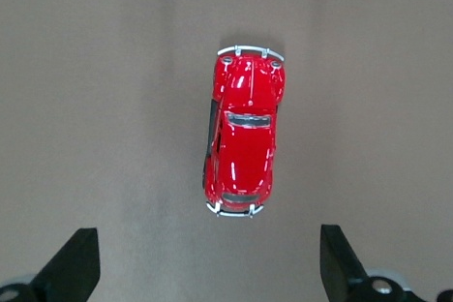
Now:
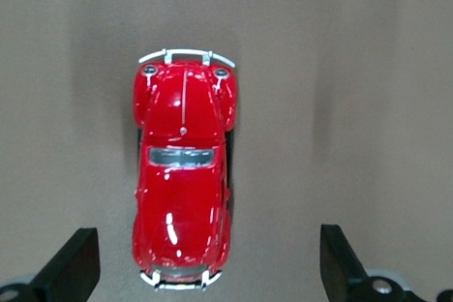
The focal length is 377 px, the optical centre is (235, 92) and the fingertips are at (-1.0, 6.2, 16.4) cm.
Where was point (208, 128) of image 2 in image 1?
[267, 102]
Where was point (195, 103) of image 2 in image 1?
[259, 84]
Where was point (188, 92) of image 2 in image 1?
[255, 76]
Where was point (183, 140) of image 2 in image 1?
[250, 109]
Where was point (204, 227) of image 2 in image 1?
[260, 170]
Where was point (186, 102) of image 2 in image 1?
[253, 83]
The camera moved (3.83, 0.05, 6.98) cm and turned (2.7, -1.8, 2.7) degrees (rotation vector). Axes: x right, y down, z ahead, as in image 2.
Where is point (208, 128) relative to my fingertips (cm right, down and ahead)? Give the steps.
Match in image 1: (267, 102)
Lens distortion: small
Without the rotation = (267, 102) rotated by (-2.7, 1.8, -2.7) degrees = (280, 118)
Parallax in x = 280 − 208 = 72 px
Pixels from centre = 280 − 235 = 45 px
Depth = (focal length × move right − pixels from centre × move ahead) / parallax = (377 × 3.83 − 45 × 6.98) / 72 = (1443.91 − 314.1) / 72 = 1129.81 / 72 = 15.7 cm
Right of the camera = (x − centre x) × depth / focal length = (208 − 235) × 15.7 / 377 = -1.1 cm
Down from the camera = (y − centre y) × depth / focal length = (128 − 92) × 15.7 / 377 = 1.5 cm
Offset = (right, down, depth) − fingertips = (-1.1, 1.5, 15.7) − (-1.0, 6.2, 16.4) = (-0.1, -4.7, -0.7) cm
Between the fingers? no
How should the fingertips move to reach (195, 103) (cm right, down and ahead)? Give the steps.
Match in image 1: (259, 84)
Lens distortion: small
Without the rotation = (259, 84) rotated by (-2.7, 1.8, -2.7) degrees = (271, 100)
Parallax in x = 271 − 195 = 76 px
Pixels from centre = 271 − 235 = 36 px
Depth = (focal length × move right − pixels from centre × move ahead) / parallax = (377 × 3.83 − 36 × 6.98) / 76 = (1443.91 − 251.28) / 76 = 1192.63 / 76 = 15.7 cm
Right of the camera = (x − centre x) × depth / focal length = (195 − 235) × 15.7 / 377 = -1.7 cm
Down from the camera = (y − centre y) × depth / focal length = (103 − 92) × 15.7 / 377 = 0.5 cm
Offset = (right, down, depth) − fingertips = (-1.7, 0.5, 15.7) − (-1.0, 6.2, 16.4) = (-0.7, -5.7, -0.7) cm
Between the fingers? no
